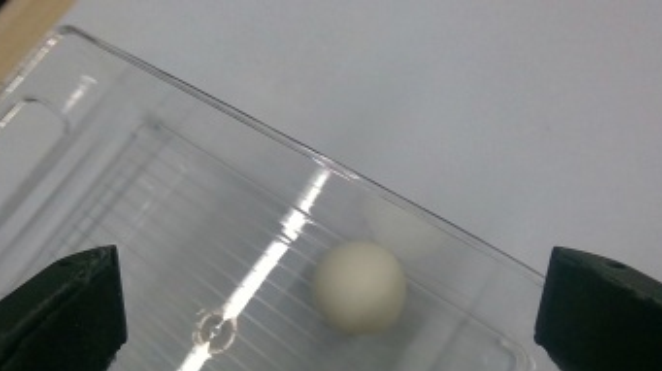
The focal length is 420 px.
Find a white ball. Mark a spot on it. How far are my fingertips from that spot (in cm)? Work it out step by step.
Where the fingertips would meet: pixel (329, 261), depth ~ 11.4 cm
White ball: pixel (360, 284), depth ~ 17.2 cm
Ahead = object depth - fingertip depth = 17.2 - 11.4 = 5.8 cm
Right of the fingertips ~ 1.8 cm
Down from the fingertips ~ 1.3 cm
Total distance = sqrt(ahead**2 + right**2 + down**2) = sqrt(5.8**2 + 1.8**2 + 1.3**2) = 6.2 cm
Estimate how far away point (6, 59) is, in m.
0.330
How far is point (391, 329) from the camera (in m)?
0.204
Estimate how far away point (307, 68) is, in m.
0.260
